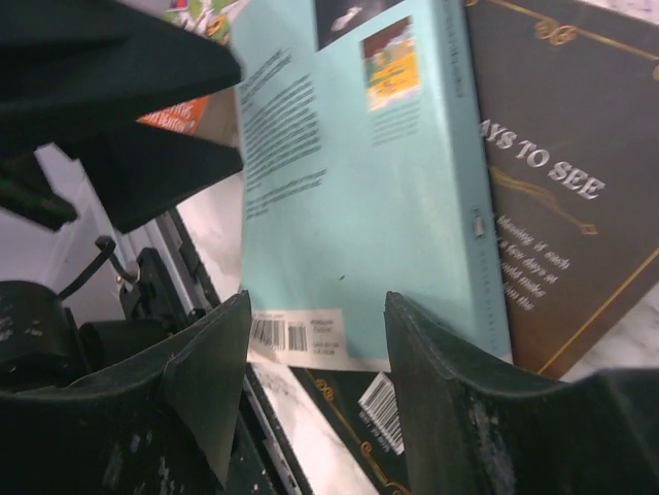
Which is farther away in this picture, pixel (258, 26) or pixel (345, 184)? Return JSON.
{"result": "pixel (258, 26)"}

Given pixel (493, 302) and pixel (323, 461), return the one farther from the camera. Return JSON.
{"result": "pixel (323, 461)"}

depth from camera for pixel (168, 233)
Use inches. Return JSON.
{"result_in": 14.4}

How far from the camera would you say pixel (344, 282) is in inches? Return JSON.
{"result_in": 6.6}

What's the distance to pixel (71, 353) from the camera position in inches? Return JSON.
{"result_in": 9.5}

Measure the straight-line distance from pixel (168, 233) to pixel (493, 302). Use inches. Return JSON.
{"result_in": 12.1}

